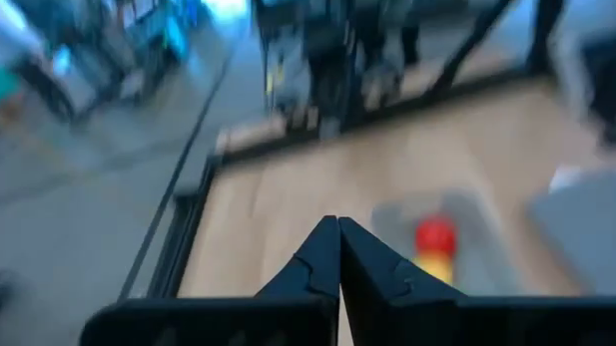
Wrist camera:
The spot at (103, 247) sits 2.17 m from the camera.
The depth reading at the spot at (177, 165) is 2.63 m.
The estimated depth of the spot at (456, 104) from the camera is 0.65 m.
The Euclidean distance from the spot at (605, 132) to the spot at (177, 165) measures 2.62 m.
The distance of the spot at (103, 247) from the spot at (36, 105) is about 3.36 m.
